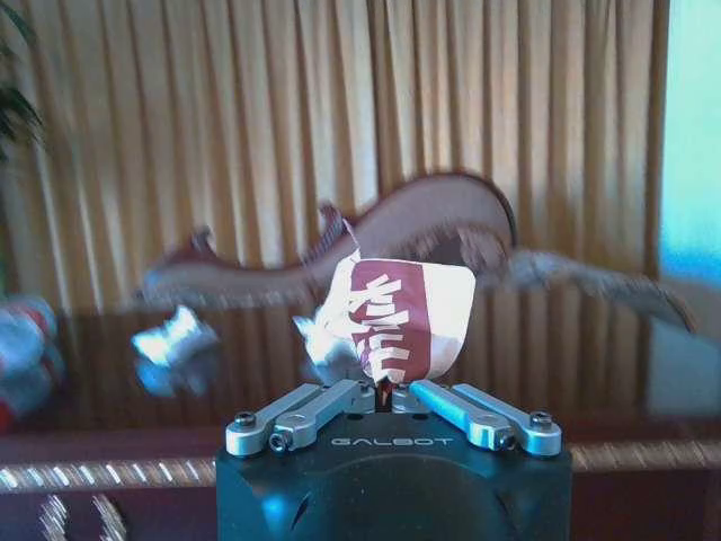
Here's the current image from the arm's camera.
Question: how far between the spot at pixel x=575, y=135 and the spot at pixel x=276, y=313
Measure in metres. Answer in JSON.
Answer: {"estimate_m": 2.30}

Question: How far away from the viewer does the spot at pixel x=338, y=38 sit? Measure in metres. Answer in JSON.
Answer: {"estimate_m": 2.31}

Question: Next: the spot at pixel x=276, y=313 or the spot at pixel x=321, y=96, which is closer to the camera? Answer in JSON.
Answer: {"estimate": "spot at pixel x=276, y=313"}

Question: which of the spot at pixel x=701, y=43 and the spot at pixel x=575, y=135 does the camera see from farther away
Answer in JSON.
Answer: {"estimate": "spot at pixel x=575, y=135"}

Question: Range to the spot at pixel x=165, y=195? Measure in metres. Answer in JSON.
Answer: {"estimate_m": 2.46}

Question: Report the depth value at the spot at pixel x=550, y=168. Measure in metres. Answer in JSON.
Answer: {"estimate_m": 2.42}

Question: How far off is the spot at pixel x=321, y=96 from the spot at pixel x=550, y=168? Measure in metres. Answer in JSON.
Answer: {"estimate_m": 1.31}

